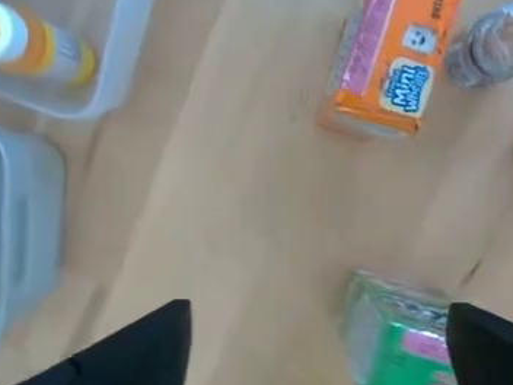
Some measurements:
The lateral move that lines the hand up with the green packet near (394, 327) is 1.9 in to the right.
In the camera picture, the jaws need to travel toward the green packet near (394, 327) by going down.
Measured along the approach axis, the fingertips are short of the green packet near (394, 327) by 4.0 in.
